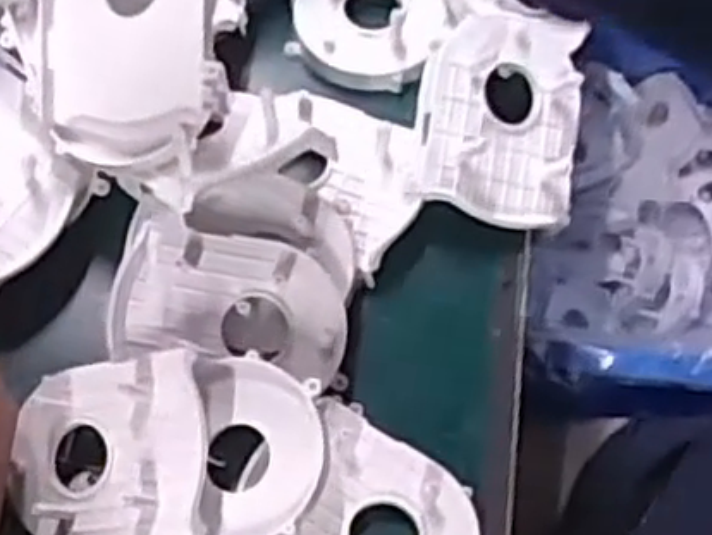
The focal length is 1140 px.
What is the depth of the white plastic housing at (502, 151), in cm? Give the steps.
Opposite edges: (504, 11), (504, 229)
Real span ≈ 8.4 cm
Span in pixels = 229 - 11 = 218 px
Depth = focal length * real span / span in pixels = 1140 * 8.4 / 218 = 43.9 cm
